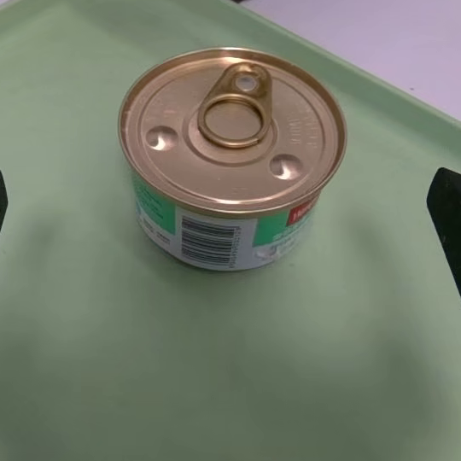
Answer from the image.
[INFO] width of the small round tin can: 6.4 cm.
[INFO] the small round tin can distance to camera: 16.8 cm.
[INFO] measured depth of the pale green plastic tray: 15.4 cm.
